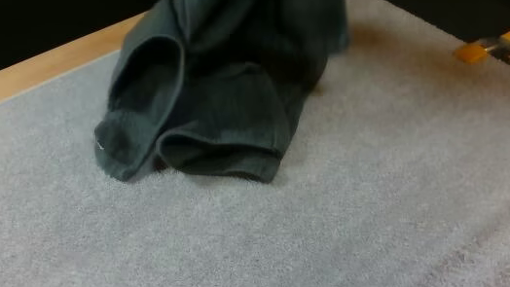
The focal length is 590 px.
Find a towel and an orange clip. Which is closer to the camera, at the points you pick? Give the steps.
Towel: pixel (213, 98), depth ≈ 56.4 cm
Orange clip: pixel (498, 45), depth ≈ 71.1 cm
Compare the depths: 56.4 < 71.1
Closer to the camera: towel
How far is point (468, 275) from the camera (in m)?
0.482
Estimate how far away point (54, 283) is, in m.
0.467
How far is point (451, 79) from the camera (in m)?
0.658
